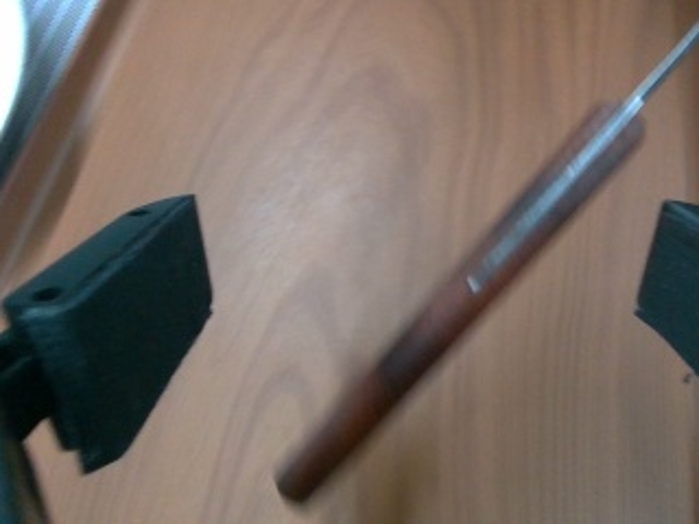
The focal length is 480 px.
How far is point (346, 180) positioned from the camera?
0.614 feet

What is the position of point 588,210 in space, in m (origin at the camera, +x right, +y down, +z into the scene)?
(0.090, -0.019, 0.170)

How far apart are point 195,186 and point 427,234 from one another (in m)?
0.094

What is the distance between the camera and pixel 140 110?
0.692 feet

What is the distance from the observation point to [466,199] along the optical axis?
17.8 centimetres

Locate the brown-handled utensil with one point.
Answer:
[477,287]

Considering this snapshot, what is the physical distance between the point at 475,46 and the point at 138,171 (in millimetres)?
151

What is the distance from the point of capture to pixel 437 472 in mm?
147

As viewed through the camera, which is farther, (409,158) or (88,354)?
(409,158)

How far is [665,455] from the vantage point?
0.139 m

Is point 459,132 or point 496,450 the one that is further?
point 459,132

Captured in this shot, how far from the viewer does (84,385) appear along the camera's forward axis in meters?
0.066

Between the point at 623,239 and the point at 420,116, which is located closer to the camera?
the point at 623,239

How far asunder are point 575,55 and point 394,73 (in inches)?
3.07

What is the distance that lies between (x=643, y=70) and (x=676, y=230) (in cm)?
15.5

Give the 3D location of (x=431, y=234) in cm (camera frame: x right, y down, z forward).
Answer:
(3.1, -1.0, 17.5)

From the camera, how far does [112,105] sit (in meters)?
0.214

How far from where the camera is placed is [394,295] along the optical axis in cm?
16.8
